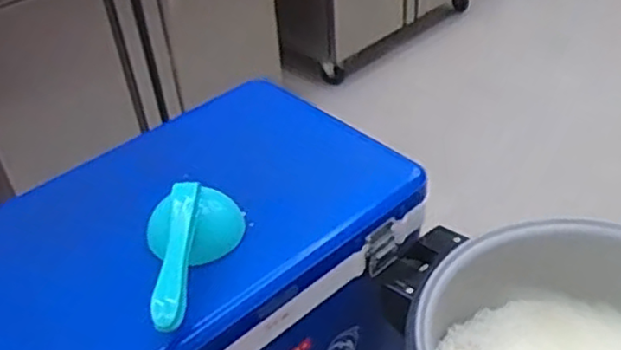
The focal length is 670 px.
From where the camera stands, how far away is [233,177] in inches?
32.86

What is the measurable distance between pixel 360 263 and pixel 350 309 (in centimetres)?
6.7

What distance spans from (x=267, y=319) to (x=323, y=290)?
74mm

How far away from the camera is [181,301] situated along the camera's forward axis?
1.883 ft

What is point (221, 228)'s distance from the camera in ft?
2.20

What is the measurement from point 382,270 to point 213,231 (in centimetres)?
20.3

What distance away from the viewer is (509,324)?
789 mm

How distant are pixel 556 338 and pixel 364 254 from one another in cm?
26.6

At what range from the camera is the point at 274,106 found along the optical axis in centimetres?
84.6

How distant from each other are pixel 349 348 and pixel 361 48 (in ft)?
7.48

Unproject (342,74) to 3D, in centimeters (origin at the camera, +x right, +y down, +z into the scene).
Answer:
(14.9, -43.2, 294.6)

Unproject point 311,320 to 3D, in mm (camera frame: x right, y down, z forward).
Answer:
(3, 155, 698)

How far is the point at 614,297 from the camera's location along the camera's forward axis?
0.77m

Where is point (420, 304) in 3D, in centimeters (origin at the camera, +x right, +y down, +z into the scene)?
(11.5, 13.3, 67.1)

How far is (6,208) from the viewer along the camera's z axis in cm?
72.3

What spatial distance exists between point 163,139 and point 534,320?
0.50 m

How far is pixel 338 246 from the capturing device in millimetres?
682

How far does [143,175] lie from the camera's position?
79.9 centimetres
